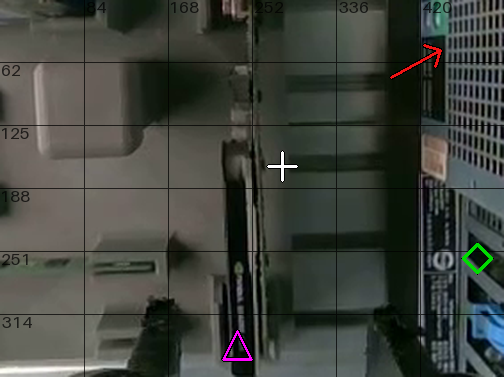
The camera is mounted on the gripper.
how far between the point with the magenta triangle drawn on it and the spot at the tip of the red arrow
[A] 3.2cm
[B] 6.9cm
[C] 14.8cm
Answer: C
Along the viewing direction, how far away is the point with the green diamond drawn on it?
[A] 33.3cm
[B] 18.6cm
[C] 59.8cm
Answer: A
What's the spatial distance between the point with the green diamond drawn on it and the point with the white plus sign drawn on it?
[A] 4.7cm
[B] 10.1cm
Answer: B
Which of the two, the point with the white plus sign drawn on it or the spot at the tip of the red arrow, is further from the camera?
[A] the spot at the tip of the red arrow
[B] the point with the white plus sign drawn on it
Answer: B
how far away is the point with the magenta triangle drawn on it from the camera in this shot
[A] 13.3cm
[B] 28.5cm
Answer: B
